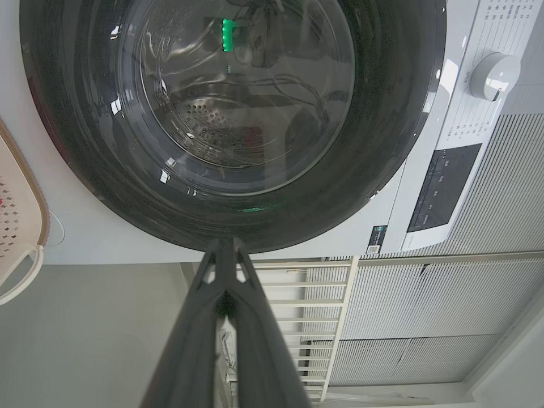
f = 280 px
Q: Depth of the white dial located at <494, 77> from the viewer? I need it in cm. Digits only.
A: 32
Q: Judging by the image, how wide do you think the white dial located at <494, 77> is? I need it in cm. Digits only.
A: 5
